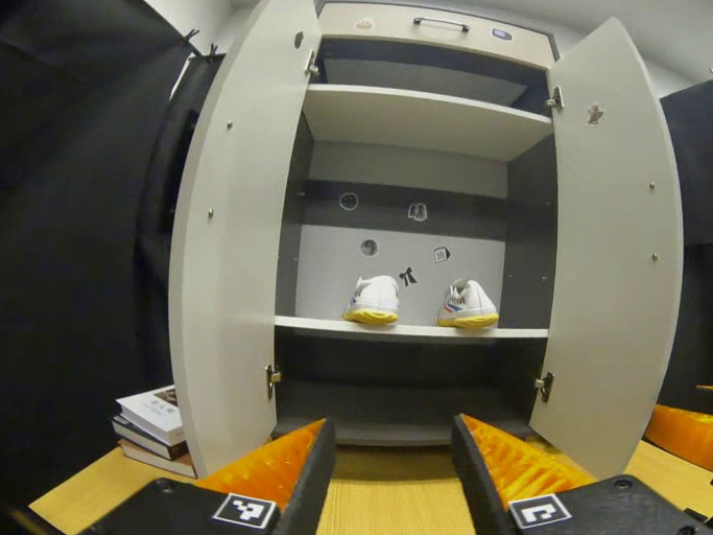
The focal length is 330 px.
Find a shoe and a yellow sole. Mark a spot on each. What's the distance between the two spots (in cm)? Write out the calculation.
Shoe: at (469, 311), depth ≈ 46.4 cm
Yellow sole: at (366, 317), depth ≈ 46.5 cm
Offset in the image plane ≈ 14.5 cm
Depth offset = 46.5 − 46.4 = 0.1 cm
Total distance = √(offset in the image plane² + depth offset²) = √(14.5² + 0.1²) = 14.5 cm
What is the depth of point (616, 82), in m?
0.322
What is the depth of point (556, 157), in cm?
52.7
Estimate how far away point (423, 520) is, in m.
0.357
